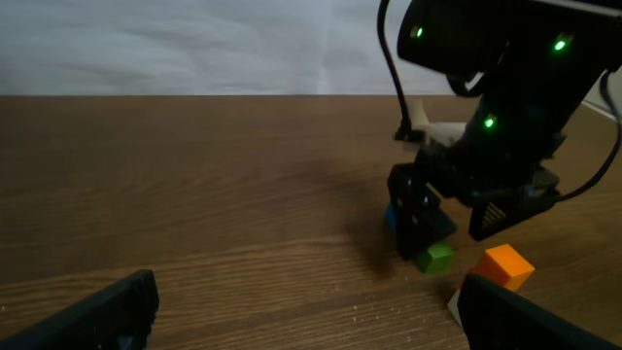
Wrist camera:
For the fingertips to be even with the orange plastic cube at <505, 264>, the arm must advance 0.127 m.
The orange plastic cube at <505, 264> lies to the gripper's right.
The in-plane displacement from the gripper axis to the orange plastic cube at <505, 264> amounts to 0.150 m right and 0.098 m down.
